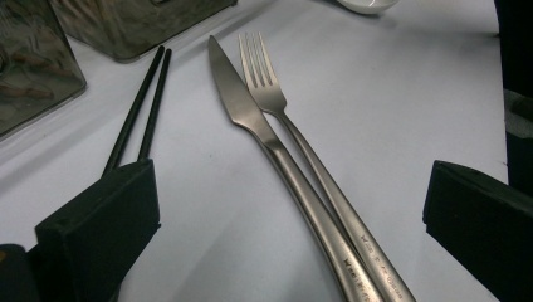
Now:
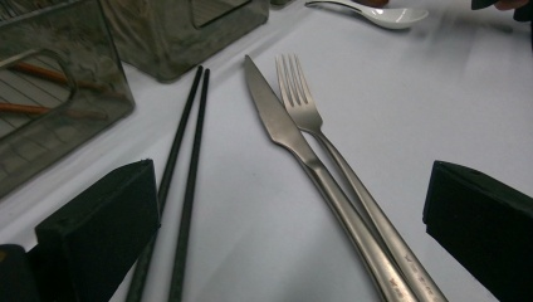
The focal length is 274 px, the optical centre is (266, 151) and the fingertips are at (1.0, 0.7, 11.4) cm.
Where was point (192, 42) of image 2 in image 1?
[152, 20]
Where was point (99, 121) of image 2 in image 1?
[43, 100]
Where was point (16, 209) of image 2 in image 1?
out of view
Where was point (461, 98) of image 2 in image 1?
[431, 85]
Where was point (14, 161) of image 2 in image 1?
out of view
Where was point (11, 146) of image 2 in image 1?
out of view
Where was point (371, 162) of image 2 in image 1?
[334, 144]
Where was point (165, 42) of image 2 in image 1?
[119, 18]
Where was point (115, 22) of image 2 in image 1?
out of view
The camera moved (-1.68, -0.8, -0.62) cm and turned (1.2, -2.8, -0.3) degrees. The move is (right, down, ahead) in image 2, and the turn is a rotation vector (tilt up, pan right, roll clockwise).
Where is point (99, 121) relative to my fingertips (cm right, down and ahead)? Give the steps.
Match in image 1: (43, 100)
Lens distortion: small
With the camera's turn undone = (43, 100) rotated by (-1.2, 2.8, 0.3) degrees = (65, 107)
Shift in x = 65 - 99 = -34 px
Pixels from centre = 65 - 266 = -201 px
Depth = (focal length * move right - pixels from centre * move ahead) / shift = (274 * (-1.68) - (-201) * (-0.62)) / (-34) = (-460.32 - 124.62) / (-34) = -584.94 / (-34) = 17.2 cm
Right of the camera = (x - centre x) * depth / focal length = (99 - 266) * 17.2 / 274 = -10.5 cm
Down from the camera = (y - centre y) * depth / focal length = (121 - 151) * 17.2 / 274 = -1.9 cm
Offset = (right, down, depth) - fingertips = (-10.5, -1.9, 17.2) - (1.0, 0.7, 11.4) = (-11.5, -2.6, 5.8) cm
Would the fingertips close on that exact spot? no
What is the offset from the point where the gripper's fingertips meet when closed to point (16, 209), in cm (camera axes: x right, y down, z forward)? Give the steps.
Match in image 1: out of view, so can't triangulate
Estimated depth: about 14.0 cm
Right of the camera = (x - centre x) * depth / focal length = (16 - 266) * 14.0 / 274 = -12.8 cm
Down from the camera = (y - centre y) * depth / focal length = (209 - 151) * 14.0 / 274 = 3.0 cm
Offset = (right, down, depth) - fingertips = (-12.8, 3.0, 14.0) - (1.0, 0.7, 11.4) = (-13.8, 2.3, 2.6) cm
Would the fingertips close on that exact spot? no
